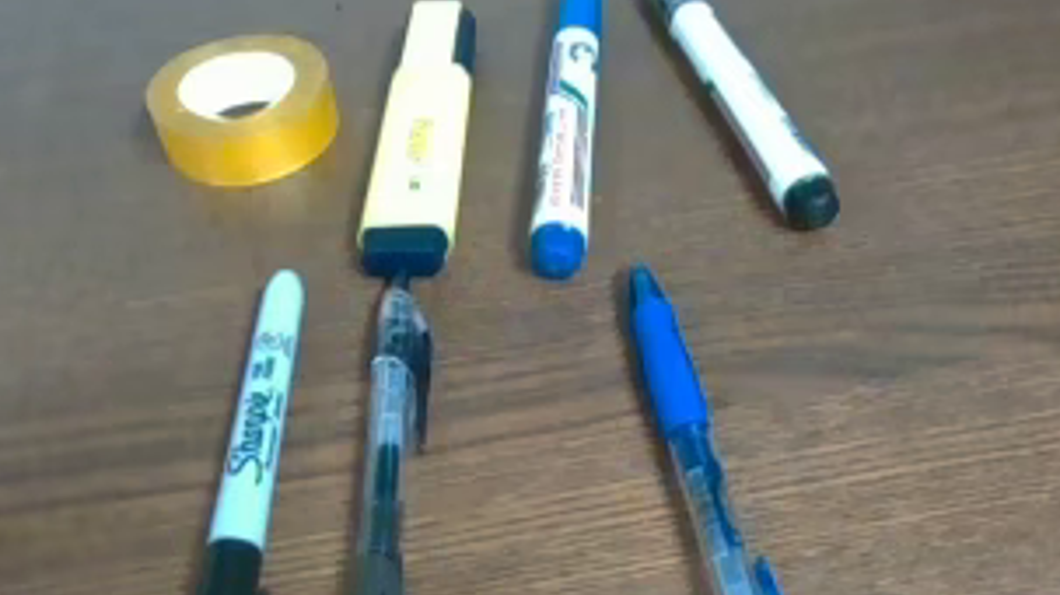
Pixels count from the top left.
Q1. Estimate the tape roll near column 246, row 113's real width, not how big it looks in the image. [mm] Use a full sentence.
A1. The tape roll near column 246, row 113 is approximately 53 mm in width.

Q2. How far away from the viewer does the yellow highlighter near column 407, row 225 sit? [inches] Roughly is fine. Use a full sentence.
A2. Relative to the camera, the yellow highlighter near column 407, row 225 sits at a depth of 12 in.

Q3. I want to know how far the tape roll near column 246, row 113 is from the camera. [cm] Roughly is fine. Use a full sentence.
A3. The depth of the tape roll near column 246, row 113 is 35 cm.

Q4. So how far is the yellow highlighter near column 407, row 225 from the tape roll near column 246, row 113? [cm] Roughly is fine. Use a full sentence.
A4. From the yellow highlighter near column 407, row 225 to the tape roll near column 246, row 113 it is 8 cm.

